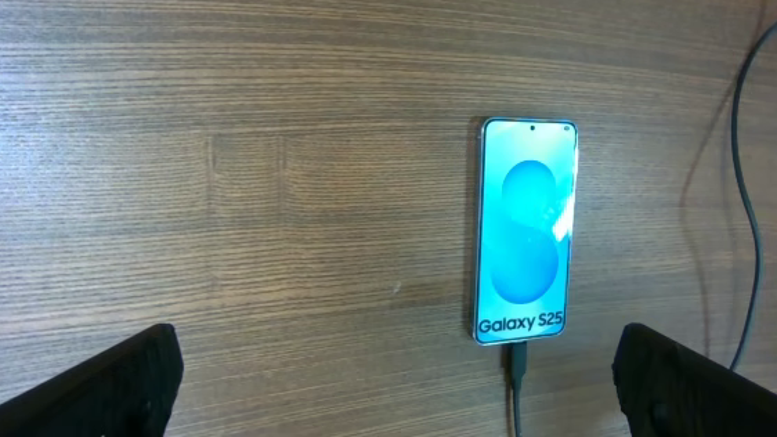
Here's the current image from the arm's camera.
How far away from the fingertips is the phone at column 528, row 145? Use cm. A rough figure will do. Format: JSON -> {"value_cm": 22}
